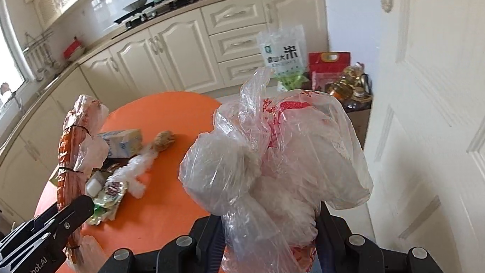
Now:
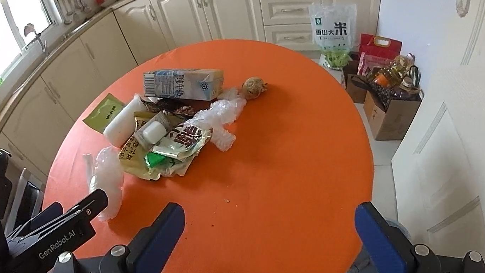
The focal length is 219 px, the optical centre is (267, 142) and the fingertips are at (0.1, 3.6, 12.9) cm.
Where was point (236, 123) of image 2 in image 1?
[149, 174]
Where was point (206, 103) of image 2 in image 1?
[127, 160]
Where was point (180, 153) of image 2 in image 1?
[107, 203]
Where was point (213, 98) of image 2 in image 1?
[133, 154]
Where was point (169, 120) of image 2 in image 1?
[104, 176]
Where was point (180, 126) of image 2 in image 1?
[106, 181]
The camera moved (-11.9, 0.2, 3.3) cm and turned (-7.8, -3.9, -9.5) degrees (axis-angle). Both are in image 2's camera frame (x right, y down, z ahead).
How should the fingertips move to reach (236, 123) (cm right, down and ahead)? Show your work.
In image 1: (149, 174)
Lens distortion: too large to triangulate
Depth by eye ≈ 27.1 cm
Right of the camera = (x - centre x) * depth / focal length = (236 - 267) * 27.1 / 219 = -3.8 cm
Down from the camera = (y - centre y) * depth / focal length = (123 - 142) * 27.1 / 219 = -2.4 cm
From the fingertips = (right, down, depth) - fingertips = (-3.8, -2.4, 27.1) - (0.1, 3.6, 12.9) = (-3.9, -6.0, 14.2) cm
Between the fingers? no
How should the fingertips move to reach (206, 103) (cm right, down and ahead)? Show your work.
In image 1: (127, 160)
Lens distortion: too large to triangulate
Depth by eye ≈ 28.7 cm
Right of the camera ≈ -8.3 cm
Down from the camera ≈ -5.3 cm
From the fingertips = (right, down, depth) - fingertips = (-8.3, -5.3, 28.7) - (0.1, 3.6, 12.9) = (-8.4, -8.9, 15.8) cm
Between the fingers? no
